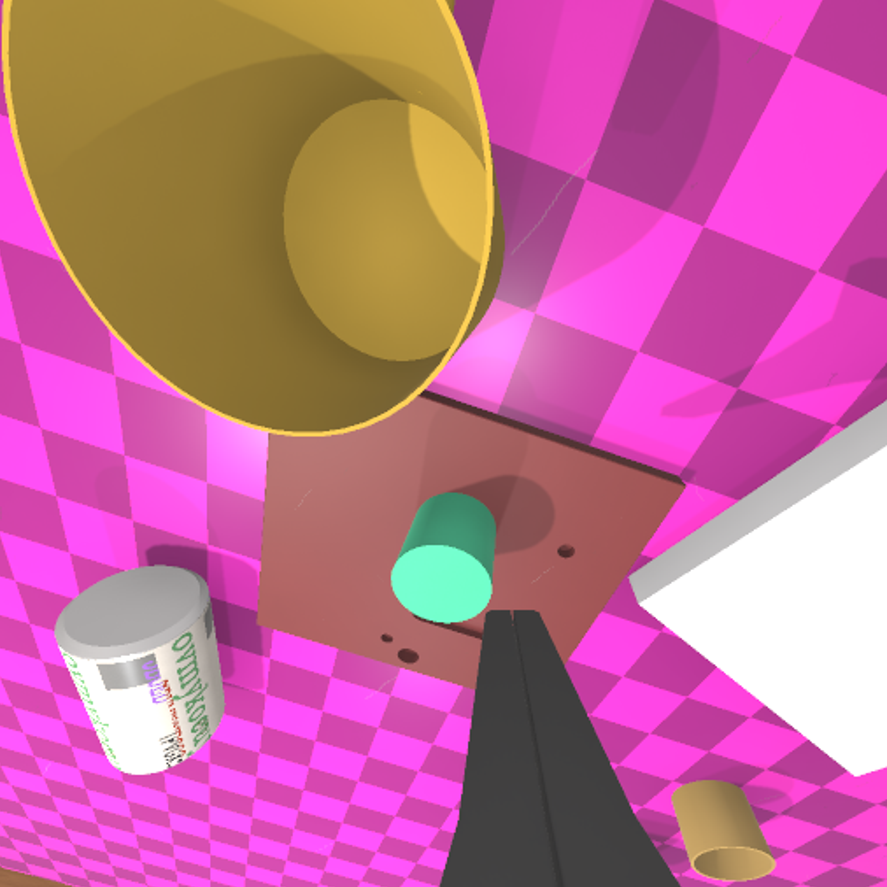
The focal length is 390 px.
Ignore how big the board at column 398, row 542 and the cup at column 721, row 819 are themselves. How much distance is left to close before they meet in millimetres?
154mm
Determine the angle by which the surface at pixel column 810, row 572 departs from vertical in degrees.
90°
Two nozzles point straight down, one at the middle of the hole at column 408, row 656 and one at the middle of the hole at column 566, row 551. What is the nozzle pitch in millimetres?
127mm
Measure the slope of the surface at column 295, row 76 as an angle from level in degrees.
90°
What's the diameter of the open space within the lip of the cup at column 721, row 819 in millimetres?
50mm
